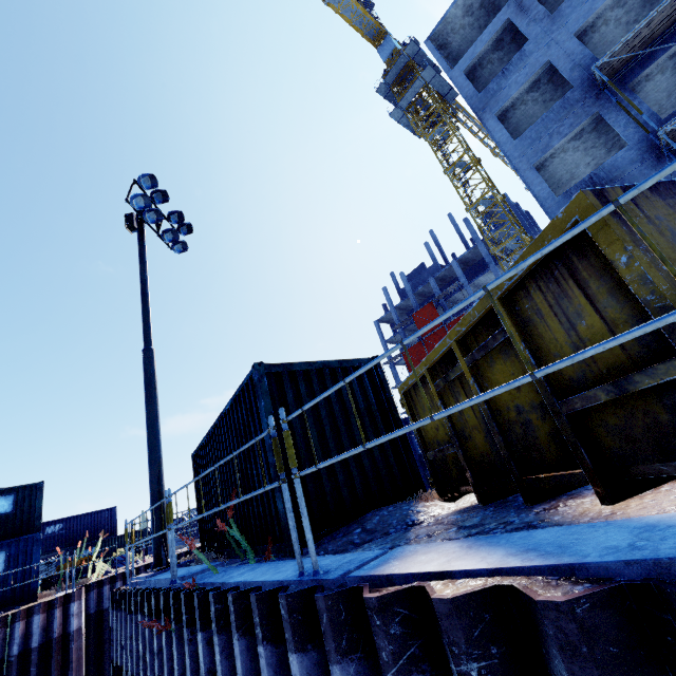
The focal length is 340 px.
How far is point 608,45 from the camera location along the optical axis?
16.8 meters

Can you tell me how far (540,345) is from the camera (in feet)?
8.25

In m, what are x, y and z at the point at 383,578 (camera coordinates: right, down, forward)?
(0.29, 1.53, 2.15)

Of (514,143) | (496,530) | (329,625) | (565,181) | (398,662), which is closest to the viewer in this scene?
(398,662)

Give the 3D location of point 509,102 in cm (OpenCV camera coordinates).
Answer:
(892, -1221, 1756)

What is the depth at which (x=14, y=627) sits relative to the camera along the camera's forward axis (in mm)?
11648

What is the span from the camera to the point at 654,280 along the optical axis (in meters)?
1.68

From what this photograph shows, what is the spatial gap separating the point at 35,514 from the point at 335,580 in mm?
21841

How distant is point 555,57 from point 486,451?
820 inches

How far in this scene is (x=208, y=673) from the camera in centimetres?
349

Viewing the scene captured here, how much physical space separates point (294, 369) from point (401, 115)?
135 ft

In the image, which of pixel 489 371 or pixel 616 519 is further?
pixel 489 371

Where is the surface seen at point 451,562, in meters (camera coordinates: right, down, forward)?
(0.66, 1.30, 1.96)

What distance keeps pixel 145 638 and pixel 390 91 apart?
4811cm

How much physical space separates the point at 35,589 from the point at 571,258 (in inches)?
838

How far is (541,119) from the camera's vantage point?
1614 centimetres

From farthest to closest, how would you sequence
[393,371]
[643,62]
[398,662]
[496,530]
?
[393,371]
[643,62]
[496,530]
[398,662]

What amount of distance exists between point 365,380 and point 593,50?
72.5 ft

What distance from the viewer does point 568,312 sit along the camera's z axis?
7.34ft

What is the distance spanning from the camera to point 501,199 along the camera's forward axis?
102 feet

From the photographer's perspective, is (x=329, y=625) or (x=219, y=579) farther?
(x=219, y=579)

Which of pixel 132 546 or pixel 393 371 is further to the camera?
pixel 393 371

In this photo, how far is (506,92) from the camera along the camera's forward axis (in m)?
17.5
